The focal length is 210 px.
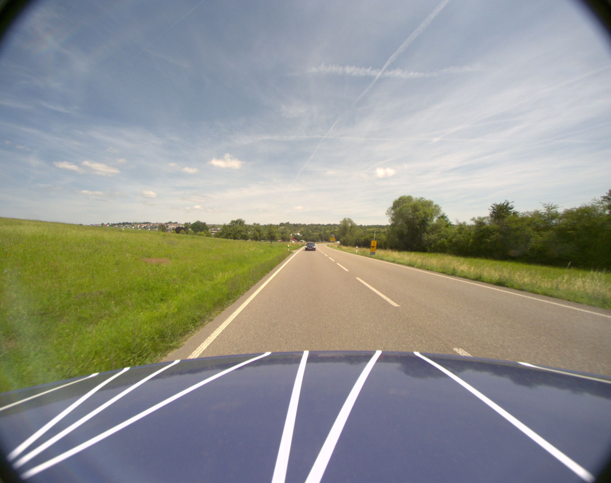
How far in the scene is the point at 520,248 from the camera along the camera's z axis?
28.8 meters

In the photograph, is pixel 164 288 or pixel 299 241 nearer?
pixel 164 288

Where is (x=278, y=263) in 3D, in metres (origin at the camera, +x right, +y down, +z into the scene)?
(-1.95, 1.34, 15.08)

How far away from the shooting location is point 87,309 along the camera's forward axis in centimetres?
503

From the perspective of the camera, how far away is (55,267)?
692 cm

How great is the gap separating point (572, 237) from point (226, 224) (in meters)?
70.9

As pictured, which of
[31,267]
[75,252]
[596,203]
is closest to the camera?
[31,267]

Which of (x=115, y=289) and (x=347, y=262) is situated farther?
(x=347, y=262)

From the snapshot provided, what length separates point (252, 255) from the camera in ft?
65.0

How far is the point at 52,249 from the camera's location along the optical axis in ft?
31.9

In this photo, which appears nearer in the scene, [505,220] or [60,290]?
[60,290]

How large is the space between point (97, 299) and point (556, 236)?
40332mm

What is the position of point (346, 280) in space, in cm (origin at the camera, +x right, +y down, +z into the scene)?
(165, 153, 894)

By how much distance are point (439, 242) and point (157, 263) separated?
166 ft

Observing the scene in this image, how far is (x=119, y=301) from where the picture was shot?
5.74 meters

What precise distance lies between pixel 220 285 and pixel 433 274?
9786 mm

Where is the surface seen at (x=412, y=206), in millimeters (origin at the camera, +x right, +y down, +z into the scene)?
(25281, -8768, 51131)

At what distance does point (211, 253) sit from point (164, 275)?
860 cm

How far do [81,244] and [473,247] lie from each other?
48859 mm

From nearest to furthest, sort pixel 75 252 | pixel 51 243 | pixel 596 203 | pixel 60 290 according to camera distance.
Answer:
pixel 60 290 → pixel 75 252 → pixel 51 243 → pixel 596 203

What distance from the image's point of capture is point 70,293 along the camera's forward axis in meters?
5.62

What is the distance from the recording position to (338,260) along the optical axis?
17686 millimetres

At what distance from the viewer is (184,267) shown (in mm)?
10492
